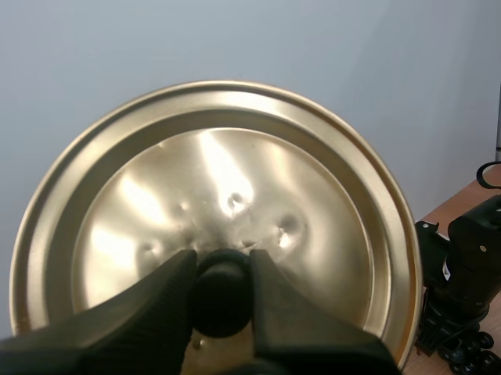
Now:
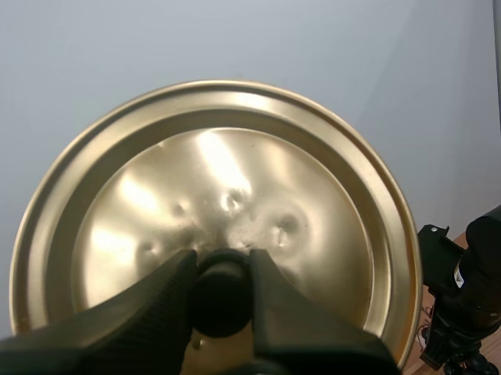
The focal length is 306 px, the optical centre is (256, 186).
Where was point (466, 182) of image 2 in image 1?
[459, 145]
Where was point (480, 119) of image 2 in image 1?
[480, 77]
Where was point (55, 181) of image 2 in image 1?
moved
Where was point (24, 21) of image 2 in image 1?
out of view
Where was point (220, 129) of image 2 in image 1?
moved
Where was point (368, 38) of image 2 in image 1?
out of view
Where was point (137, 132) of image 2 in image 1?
moved
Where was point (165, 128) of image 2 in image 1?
moved
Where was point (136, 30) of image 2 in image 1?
out of view
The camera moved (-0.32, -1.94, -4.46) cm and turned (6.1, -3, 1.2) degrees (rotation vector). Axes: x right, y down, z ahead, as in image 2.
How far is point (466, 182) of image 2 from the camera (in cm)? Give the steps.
Match in image 1: (459, 145)
Lens distortion: small
With the camera's turn undone = (459, 145) rotated by (-6.1, 3, -1.2) degrees = (480, 172)
Shift in x = 480 - 466 = 14 px
Pixels from centre = 480 - 256 = 224 px
Depth = (focal length * move right - pixels from centre * move ahead) / shift = (306 * (-0.32) - 224 * (-4.46)) / 14 = (-97.92 - (-999.04)) / 14 = 901.12 / 14 = 64.4 cm
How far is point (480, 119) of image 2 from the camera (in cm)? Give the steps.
Match in image 1: (480, 77)
Lens distortion: small
With the camera's turn undone = (480, 77) rotated by (-6.1, 3, -1.2) degrees = (496, 104)
Shift in x = 496 - 480 = 16 px
Pixels from centre = 496 - 256 = 240 px
Depth = (focal length * move right - pixels from centre * move ahead) / shift = (306 * (-0.32) - 240 * (-4.46)) / 16 = (-97.92 - (-1070.4)) / 16 = 972.48 / 16 = 60.8 cm
